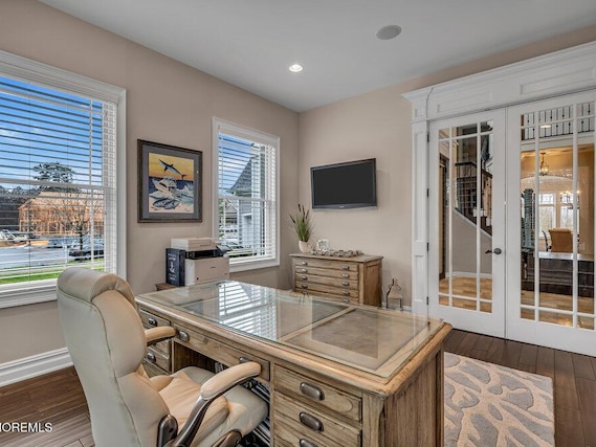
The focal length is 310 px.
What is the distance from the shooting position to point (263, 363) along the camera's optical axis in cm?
128

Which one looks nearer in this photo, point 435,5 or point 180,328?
point 180,328

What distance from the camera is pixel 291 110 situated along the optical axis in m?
5.13

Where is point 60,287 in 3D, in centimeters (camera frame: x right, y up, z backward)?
(-84, -23, -107)

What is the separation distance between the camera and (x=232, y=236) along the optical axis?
4.29 metres

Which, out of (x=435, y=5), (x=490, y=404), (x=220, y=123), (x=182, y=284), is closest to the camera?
(x=490, y=404)

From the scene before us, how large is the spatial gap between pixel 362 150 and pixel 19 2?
153 inches

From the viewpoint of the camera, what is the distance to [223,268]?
347cm

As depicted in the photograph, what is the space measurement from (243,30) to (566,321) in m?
4.24

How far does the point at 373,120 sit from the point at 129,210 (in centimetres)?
333

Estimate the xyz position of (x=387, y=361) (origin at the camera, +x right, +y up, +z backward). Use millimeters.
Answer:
(310, -485, -1121)

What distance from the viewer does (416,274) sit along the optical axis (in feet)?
13.2

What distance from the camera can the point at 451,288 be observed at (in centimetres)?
384

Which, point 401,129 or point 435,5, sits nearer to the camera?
point 435,5

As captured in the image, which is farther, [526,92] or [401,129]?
[401,129]

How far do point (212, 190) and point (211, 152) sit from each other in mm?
471

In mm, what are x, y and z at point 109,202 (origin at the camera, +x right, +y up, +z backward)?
(-1858, 207, -3014)

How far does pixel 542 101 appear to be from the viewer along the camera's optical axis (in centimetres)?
333

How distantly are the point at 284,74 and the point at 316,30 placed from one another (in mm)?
954

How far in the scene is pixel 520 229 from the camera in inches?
136

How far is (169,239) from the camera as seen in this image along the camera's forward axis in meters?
3.46

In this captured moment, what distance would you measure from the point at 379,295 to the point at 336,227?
117 centimetres

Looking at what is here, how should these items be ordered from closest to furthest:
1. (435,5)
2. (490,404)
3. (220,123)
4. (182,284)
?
(490,404), (435,5), (182,284), (220,123)
